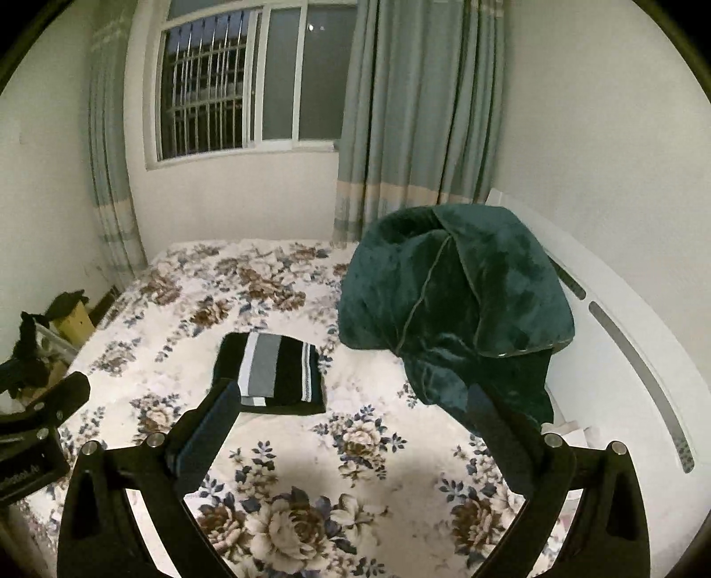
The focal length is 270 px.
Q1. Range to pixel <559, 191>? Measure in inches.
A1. ~35 inches

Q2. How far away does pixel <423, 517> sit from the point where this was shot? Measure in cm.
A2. ~52 centimeters

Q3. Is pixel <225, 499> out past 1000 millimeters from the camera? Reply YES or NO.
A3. NO

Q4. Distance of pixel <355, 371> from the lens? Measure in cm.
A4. ~87 centimeters

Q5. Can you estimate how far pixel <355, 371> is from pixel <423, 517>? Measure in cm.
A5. ~50 centimeters

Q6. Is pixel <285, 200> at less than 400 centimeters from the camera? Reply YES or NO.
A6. YES

